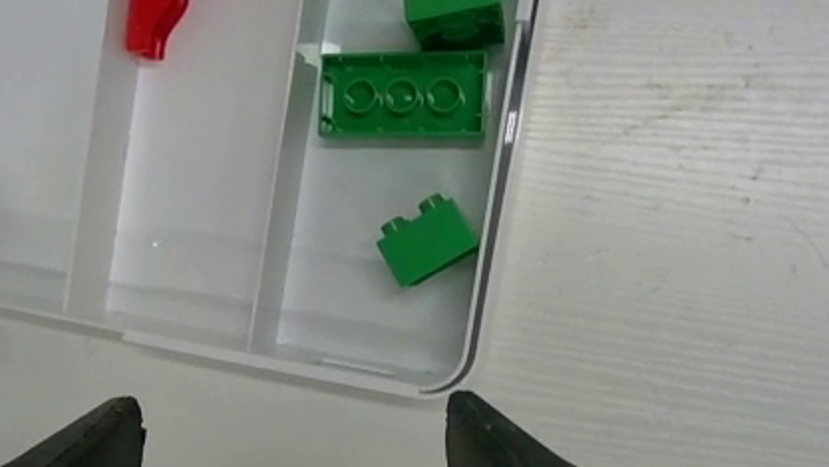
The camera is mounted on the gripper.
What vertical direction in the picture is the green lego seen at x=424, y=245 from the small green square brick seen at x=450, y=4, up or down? down
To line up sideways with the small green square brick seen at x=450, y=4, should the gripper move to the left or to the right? right
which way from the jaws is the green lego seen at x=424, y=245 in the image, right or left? right
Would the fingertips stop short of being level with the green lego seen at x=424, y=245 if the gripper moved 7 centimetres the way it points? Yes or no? yes
